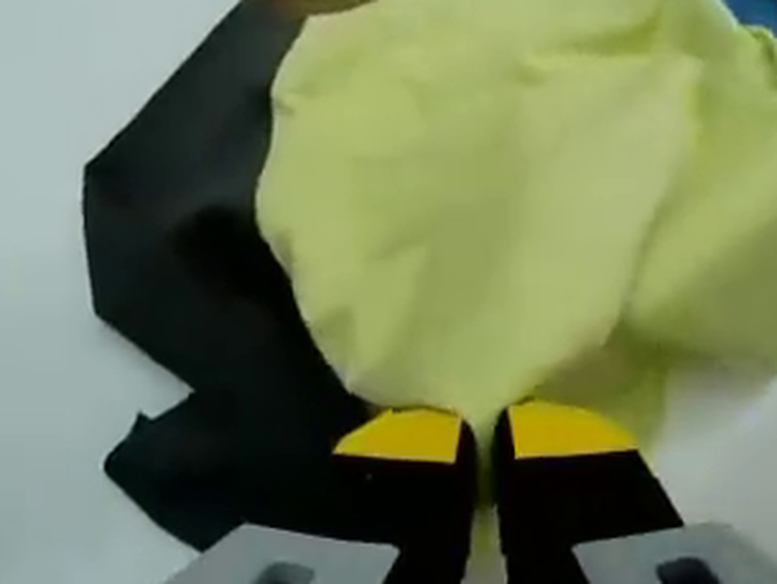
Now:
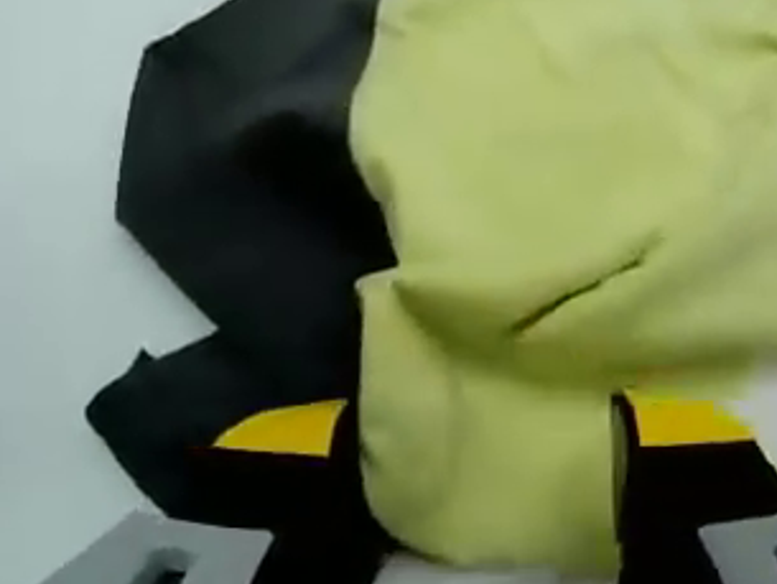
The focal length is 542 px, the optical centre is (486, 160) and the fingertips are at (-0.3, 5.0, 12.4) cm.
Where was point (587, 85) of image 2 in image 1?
[459, 123]
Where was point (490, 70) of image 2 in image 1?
[371, 128]
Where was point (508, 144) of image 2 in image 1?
[392, 193]
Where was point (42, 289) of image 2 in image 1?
[47, 381]
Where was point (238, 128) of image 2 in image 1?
[172, 224]
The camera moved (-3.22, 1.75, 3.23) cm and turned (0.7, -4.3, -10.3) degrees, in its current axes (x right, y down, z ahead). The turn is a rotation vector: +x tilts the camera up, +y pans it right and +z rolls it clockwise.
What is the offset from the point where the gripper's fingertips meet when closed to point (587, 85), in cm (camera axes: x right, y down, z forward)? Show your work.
Match in image 1: (459, 123)
Lens distortion: small
With the camera's turn undone = (459, 123) rotated by (-0.7, 4.3, 10.3) degrees = (506, 129)
Disparity in x = 506 - 587 = -81 px
Pixels from centre = 506 - 486 = 20 px
Depth = (focal length * move right - pixels from centre * move ahead) / disparity = (542 * (-3.22) - 20 * 3.23) / (-81) = (-1745.24 - 64.6) / (-81) = -1809.84 / (-81) = 22.3 cm
Right of the camera = (x - centre x) * depth / focal length = (587 - 486) * 22.3 / 542 = 4.2 cm
Down from the camera = (y - centre y) * depth / focal length = (85 - 160) * 22.3 / 542 = -3.1 cm
Offset = (right, down, depth) - fingertips = (4.2, -3.1, 22.3) - (-0.3, 5.0, 12.4) = (4.5, -8.1, 9.9) cm
If I closed now, would that point be between the fingertips? no
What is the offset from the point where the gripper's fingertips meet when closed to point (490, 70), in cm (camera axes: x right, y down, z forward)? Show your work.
Match in image 1: (371, 128)
Lens distortion: small
With the camera's turn undone = (371, 128) rotated by (-0.7, 4.3, 10.3) degrees = (420, 119)
Disparity in x = 420 - 490 = -70 px
Pixels from centre = 420 - 486 = -66 px
Depth = (focal length * move right - pixels from centre * move ahead) / disparity = (542 * (-3.22) - (-66) * 3.23) / (-70) = (-1745.24 - (-213.18)) / (-70) = -1532.06 / (-70) = 21.9 cm
Right of the camera = (x - centre x) * depth / focal length = (490 - 486) * 21.9 / 542 = 0.2 cm
Down from the camera = (y - centre y) * depth / focal length = (70 - 160) * 21.9 / 542 = -3.6 cm
Offset = (right, down, depth) - fingertips = (0.2, -3.6, 21.9) - (-0.3, 5.0, 12.4) = (0.5, -8.6, 9.5) cm
If I closed now, would that point be between the fingertips? no
